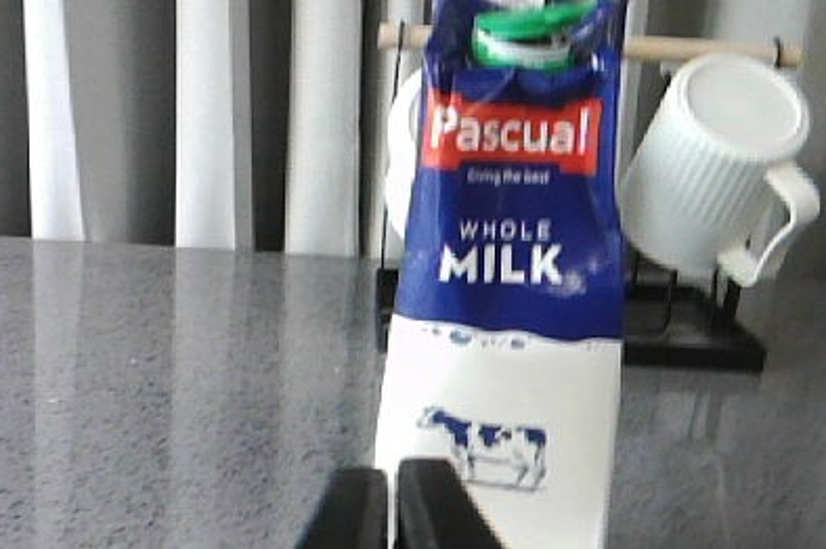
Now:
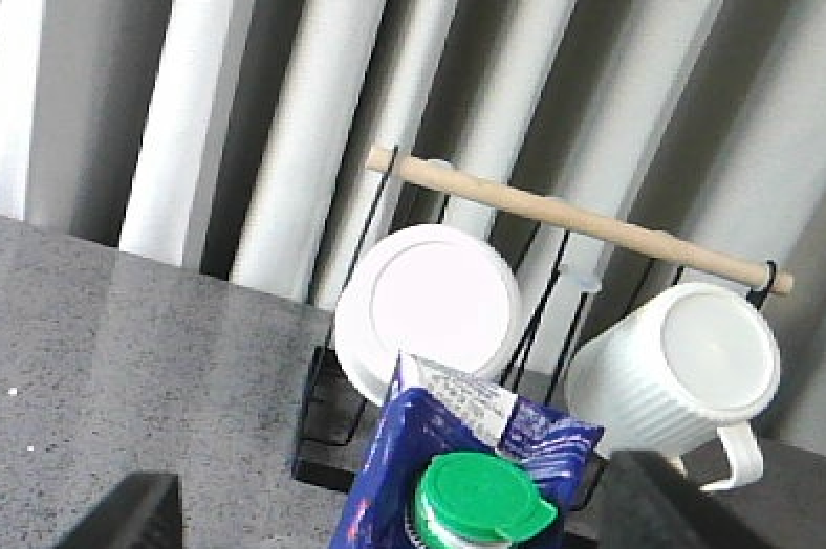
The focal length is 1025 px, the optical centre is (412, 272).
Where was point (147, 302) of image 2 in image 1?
[213, 271]
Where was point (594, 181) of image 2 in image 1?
hidden
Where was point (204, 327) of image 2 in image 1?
[270, 280]
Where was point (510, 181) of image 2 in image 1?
hidden
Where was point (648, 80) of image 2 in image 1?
out of view
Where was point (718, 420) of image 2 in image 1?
[762, 163]
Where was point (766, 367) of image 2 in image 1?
[795, 112]
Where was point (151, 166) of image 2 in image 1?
[189, 154]
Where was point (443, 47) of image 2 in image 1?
out of view
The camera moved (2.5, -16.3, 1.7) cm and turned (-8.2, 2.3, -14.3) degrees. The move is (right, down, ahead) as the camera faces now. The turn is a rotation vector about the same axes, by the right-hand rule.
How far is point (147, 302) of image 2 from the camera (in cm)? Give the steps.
In image 1: (213, 271)
Lens distortion: small
Corrected for the turn = (213, 271) rotated by (8.2, -2.3, 14.3) degrees = (192, 68)
Shift in y = 68 - 302 = -234 px
Pixels from centre = 68 - 272 = -204 px
Depth = (focal length * move down - pixels from centre * move ahead) / shift = (1025 * (-16.3) - (-204) * 1.7) / (-234) = (-16707.5 - (-346.8)) / (-234) = -16360.7 / (-234) = 69.9 cm
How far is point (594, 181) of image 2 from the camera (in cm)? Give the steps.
In image 1: hidden, so can't triangulate
Depth ~ 72.3 cm
